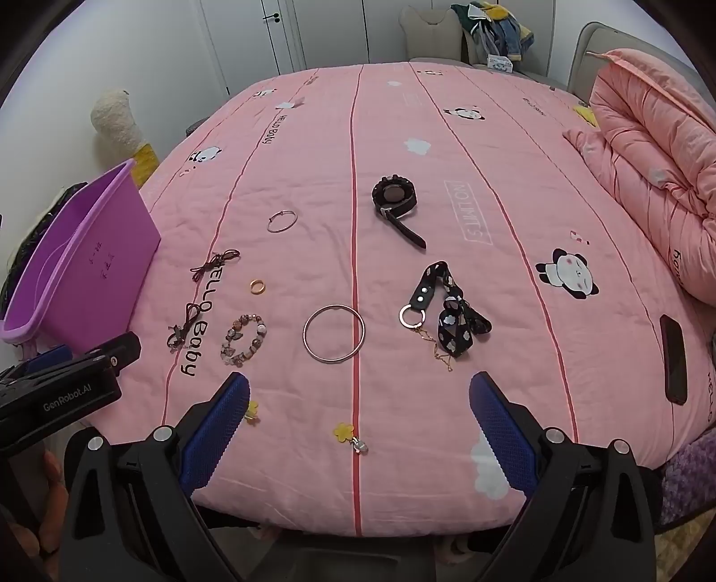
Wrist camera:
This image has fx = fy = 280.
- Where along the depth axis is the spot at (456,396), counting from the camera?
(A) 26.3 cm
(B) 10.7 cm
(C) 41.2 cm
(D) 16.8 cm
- A
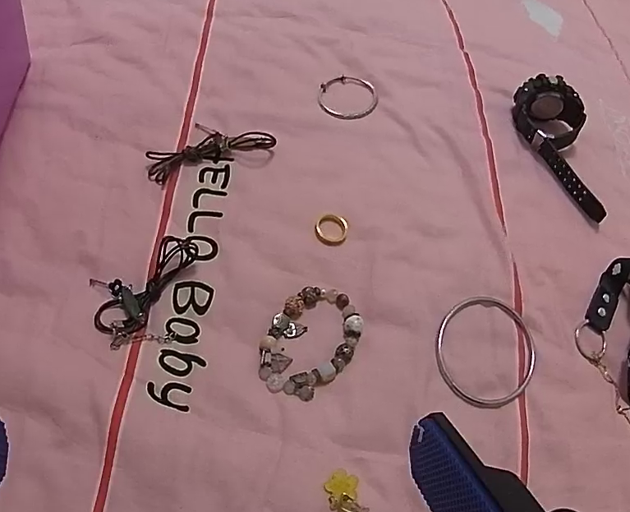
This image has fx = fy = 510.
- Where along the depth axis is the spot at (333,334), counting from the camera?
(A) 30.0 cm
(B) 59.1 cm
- A
